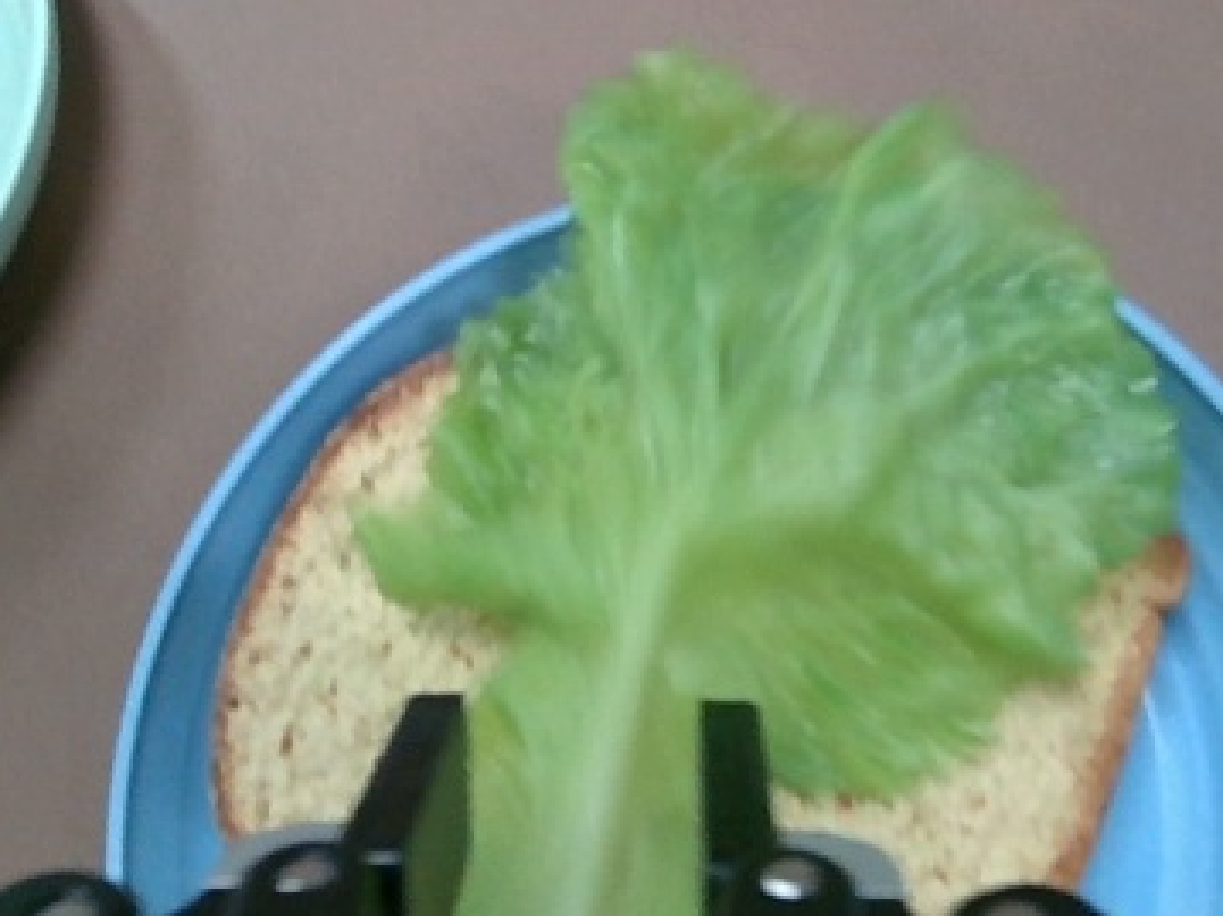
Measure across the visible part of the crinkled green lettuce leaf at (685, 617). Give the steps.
Real span ≈ 9.9 cm
Opposite edges: (403, 463), (953, 764)
Apparent span = √((953 − 403)² + (764 − 463)²) = 627 px
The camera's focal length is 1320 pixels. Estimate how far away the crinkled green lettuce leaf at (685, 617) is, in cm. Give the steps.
Depth = focal length × real span ÷ apparent span = 1320 × 9.9 ÷ 627 = 20.8 cm
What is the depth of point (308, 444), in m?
0.23
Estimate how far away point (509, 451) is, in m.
0.20
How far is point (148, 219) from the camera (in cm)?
27.9
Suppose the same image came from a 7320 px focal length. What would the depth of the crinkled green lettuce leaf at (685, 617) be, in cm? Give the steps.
Depth = focal length × real span ÷ apparent span = 7320 × 9.9 ÷ 627 = 115.6 cm
